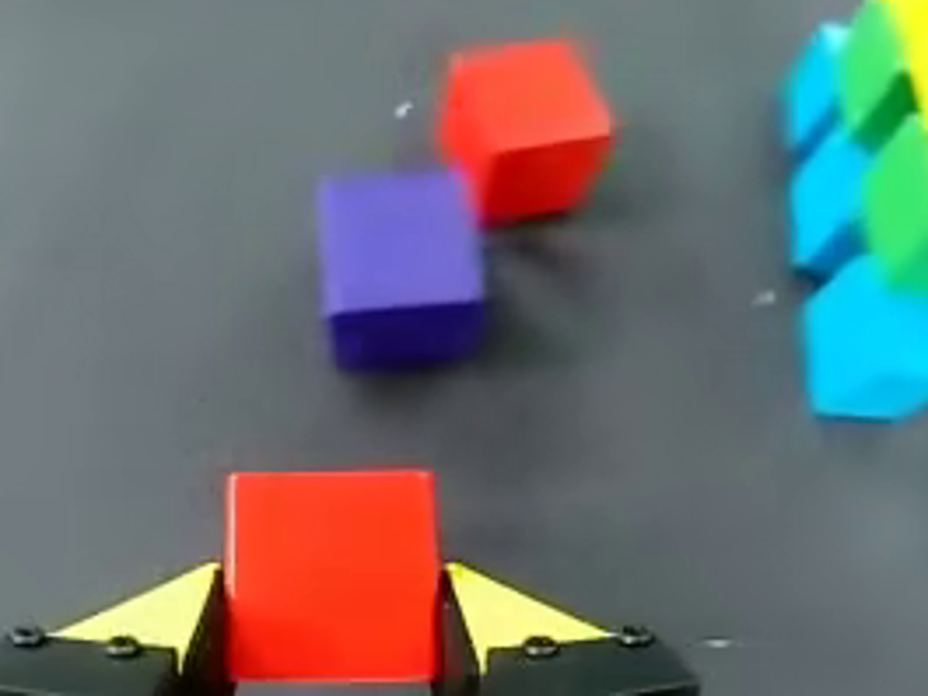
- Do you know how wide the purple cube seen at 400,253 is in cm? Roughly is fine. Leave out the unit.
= 3
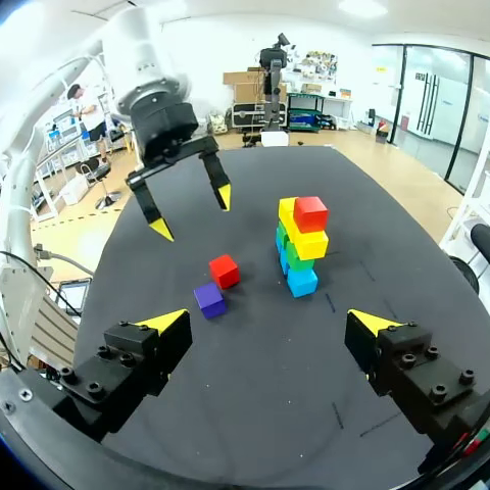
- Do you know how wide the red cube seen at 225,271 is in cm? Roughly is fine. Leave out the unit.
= 4
